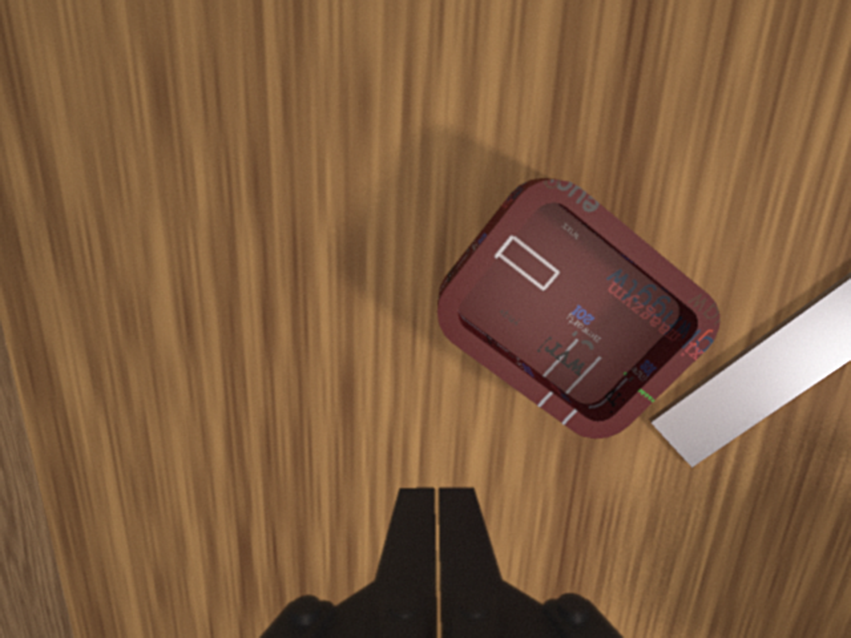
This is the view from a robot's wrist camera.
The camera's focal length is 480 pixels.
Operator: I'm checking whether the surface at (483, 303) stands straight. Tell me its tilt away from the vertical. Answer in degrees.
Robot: 90
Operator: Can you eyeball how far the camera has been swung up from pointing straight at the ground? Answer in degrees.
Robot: 17
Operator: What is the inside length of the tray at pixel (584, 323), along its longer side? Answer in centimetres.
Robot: 7.1
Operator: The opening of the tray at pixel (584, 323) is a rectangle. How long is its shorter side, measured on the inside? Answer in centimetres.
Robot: 5.2
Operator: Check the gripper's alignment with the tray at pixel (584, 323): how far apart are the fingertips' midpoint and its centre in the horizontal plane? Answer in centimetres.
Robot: 5.8
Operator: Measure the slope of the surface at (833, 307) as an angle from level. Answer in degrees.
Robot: 0
